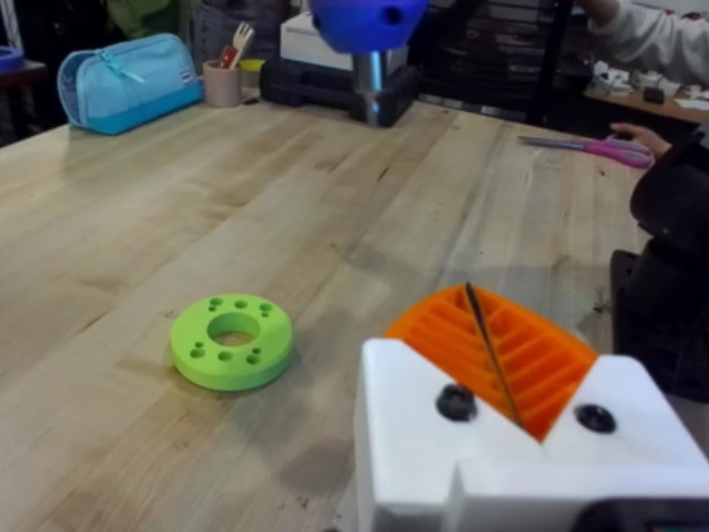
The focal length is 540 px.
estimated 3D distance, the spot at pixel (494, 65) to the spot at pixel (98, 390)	124.2 centimeters
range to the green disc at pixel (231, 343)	39.2 centimeters
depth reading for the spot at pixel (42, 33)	138.1 centimeters
